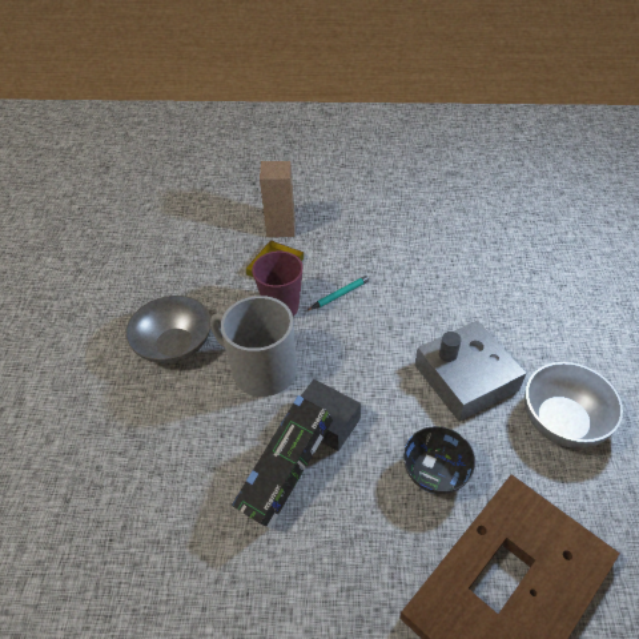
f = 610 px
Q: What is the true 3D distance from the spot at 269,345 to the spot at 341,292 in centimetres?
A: 14.2 centimeters
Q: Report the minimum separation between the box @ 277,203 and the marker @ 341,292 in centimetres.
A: 14.6 centimeters
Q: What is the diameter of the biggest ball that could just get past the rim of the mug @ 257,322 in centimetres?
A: 8.3 centimeters
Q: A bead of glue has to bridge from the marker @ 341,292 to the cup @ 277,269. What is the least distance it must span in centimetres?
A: 1.5 centimeters
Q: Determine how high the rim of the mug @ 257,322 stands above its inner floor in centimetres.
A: 9.9 centimeters
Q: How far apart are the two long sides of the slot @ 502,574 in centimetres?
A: 3.7 centimeters
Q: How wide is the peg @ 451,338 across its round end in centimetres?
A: 2.5 centimeters
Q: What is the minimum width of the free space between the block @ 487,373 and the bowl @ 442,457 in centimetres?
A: 3.9 centimeters
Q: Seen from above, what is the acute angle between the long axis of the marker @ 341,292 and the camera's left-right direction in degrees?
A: 35°
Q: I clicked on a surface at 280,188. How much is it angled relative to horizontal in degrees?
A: 90°
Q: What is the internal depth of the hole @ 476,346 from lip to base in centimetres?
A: 1.0 centimeters
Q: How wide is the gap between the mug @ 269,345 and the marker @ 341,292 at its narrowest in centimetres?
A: 7.6 centimeters
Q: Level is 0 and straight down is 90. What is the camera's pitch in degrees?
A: 49°
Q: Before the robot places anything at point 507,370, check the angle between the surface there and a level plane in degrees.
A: 0°
